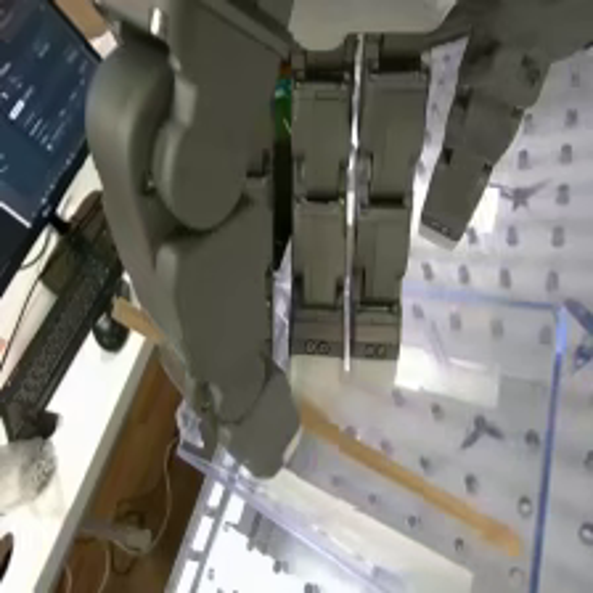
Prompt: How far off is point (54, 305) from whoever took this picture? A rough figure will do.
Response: 72 cm

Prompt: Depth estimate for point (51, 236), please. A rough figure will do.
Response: 93 cm

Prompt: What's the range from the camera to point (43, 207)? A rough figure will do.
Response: 75 cm

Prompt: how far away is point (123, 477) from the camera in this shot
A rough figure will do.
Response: 155 cm

